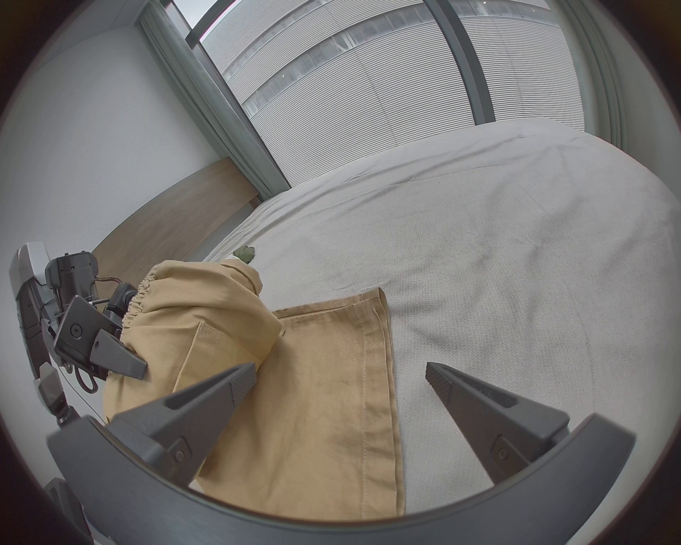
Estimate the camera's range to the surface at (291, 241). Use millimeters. Somewhere near 450 mm.
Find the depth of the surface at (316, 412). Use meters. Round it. I'd estimate 0.14 m.
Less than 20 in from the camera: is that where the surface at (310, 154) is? Nope
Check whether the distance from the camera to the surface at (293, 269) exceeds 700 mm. Nope
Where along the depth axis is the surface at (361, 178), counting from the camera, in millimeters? Its depth is about 574 mm.
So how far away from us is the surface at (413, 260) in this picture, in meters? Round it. 0.22 m or so.
